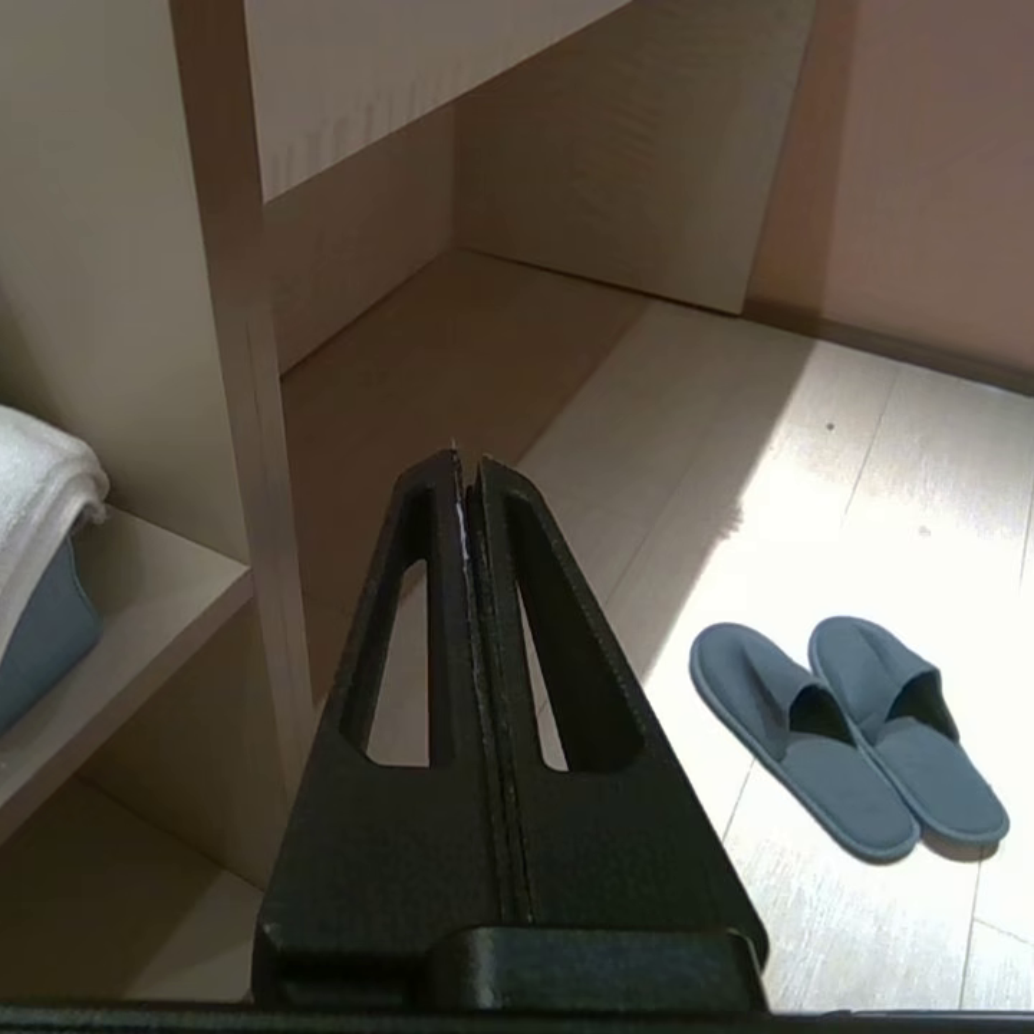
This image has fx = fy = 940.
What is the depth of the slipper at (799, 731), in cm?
84.9
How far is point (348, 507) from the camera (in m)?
1.166
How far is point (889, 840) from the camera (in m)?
0.807
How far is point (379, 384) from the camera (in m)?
1.369
